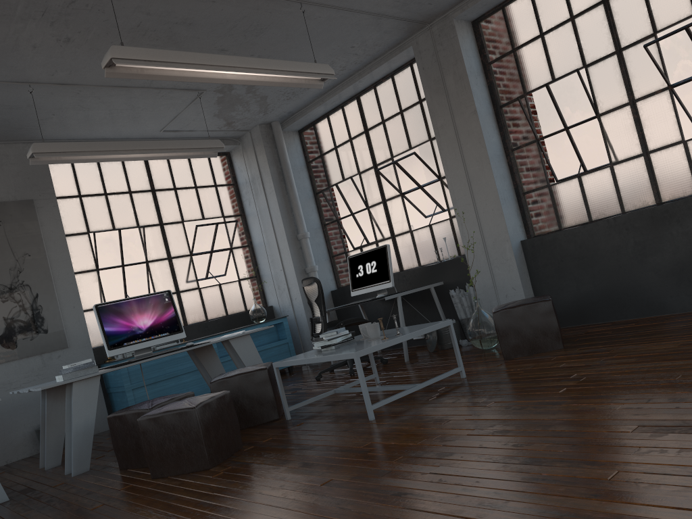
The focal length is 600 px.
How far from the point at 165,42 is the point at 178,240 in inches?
125

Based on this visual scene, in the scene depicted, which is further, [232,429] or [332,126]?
[332,126]

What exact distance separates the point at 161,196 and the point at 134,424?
14.2ft

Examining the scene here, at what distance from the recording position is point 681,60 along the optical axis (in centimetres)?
463

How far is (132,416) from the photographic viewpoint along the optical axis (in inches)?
161

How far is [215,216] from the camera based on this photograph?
824 cm

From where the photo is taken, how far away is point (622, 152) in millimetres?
5202

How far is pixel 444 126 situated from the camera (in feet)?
20.2

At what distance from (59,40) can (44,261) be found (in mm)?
2641

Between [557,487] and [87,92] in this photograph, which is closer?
[557,487]

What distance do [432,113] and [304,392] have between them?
3.13 metres

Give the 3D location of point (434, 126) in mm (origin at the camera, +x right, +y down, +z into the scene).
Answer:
(924, -1555, 6231)

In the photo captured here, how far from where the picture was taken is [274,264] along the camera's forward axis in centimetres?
819

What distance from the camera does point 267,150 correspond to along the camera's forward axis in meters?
7.93

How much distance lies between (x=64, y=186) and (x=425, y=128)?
4.25 meters

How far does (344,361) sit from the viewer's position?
636 cm

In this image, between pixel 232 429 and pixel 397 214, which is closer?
pixel 232 429

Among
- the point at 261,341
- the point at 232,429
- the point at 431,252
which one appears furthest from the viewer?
the point at 261,341

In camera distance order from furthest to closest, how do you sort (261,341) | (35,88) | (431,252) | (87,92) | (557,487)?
(261,341) > (431,252) > (87,92) > (35,88) > (557,487)

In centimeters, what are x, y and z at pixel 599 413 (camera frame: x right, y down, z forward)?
(117, 64, 277)

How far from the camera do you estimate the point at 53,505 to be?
3648 millimetres

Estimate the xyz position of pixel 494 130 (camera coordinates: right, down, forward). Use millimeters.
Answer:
(1476, -1447, 5961)

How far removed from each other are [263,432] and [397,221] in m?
3.70
